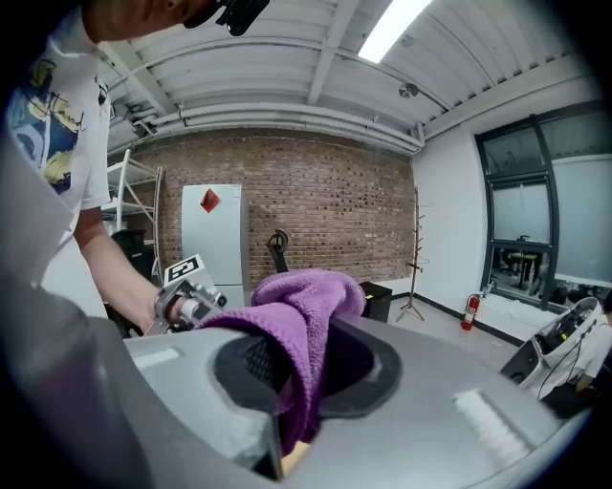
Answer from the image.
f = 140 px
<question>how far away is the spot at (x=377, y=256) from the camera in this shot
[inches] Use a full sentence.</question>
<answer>The z-distance from the camera to the spot at (x=377, y=256) is 77.4 inches.</answer>
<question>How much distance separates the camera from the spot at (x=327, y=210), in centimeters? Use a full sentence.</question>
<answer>Relative to the camera, the spot at (x=327, y=210) sits at a depth of 178.0 centimeters.</answer>
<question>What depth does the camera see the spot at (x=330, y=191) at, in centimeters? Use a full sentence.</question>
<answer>Relative to the camera, the spot at (x=330, y=191) sits at a depth of 177.0 centimeters.</answer>
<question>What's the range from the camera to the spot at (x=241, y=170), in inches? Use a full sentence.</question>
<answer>The spot at (x=241, y=170) is at a depth of 59.2 inches.</answer>
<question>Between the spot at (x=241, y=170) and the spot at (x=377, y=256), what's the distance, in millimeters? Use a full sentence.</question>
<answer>Going straight from the spot at (x=241, y=170) to the spot at (x=377, y=256) covers 2095 millimeters.</answer>
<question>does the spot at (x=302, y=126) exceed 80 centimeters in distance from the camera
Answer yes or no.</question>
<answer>yes</answer>
